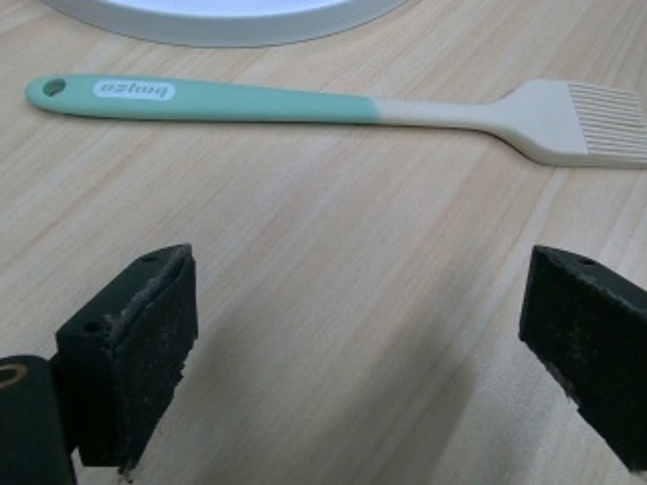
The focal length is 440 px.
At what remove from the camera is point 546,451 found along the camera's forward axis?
0.11 meters

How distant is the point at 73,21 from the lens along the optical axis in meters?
0.15

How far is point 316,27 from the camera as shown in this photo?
0.511 feet

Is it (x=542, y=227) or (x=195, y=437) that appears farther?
(x=542, y=227)

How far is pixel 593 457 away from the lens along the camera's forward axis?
0.358ft

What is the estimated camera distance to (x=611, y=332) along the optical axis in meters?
0.07

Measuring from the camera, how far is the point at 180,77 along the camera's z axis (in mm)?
147

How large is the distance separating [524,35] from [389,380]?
144 millimetres

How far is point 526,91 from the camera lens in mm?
148

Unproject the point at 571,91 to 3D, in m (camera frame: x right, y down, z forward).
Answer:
(0.084, -0.051, 0.149)

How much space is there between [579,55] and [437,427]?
15.0 cm

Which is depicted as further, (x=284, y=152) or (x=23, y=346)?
(x=284, y=152)

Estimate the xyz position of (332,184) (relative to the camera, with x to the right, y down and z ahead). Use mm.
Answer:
(3, -18, 135)

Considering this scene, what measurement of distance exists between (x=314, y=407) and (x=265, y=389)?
13 millimetres

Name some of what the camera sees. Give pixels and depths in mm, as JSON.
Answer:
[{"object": "teal-handled pastry brush", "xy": [298, 100], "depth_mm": 139}]

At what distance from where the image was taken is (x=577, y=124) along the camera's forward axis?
143 millimetres

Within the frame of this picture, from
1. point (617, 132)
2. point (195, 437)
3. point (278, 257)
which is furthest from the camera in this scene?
point (617, 132)

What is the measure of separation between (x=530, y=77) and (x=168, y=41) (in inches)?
5.15
